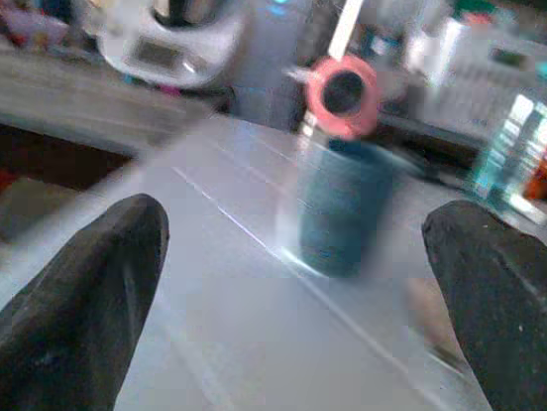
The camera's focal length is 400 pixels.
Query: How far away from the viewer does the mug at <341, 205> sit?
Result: 27.6 centimeters.
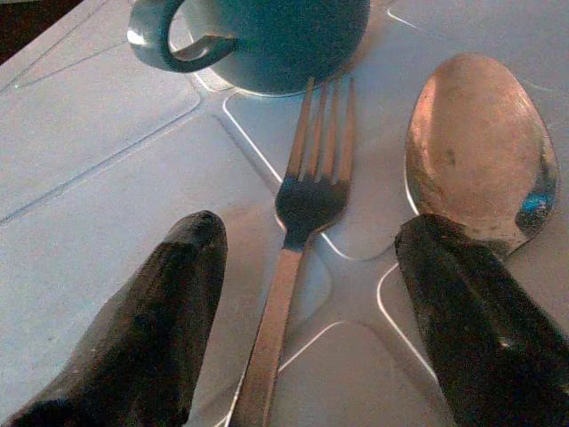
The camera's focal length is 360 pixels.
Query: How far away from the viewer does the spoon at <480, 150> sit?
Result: 10.3 centimeters.
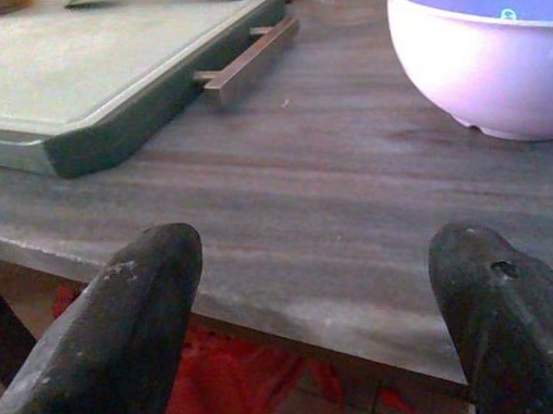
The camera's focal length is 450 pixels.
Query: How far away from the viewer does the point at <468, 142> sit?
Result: 21.1 centimeters.
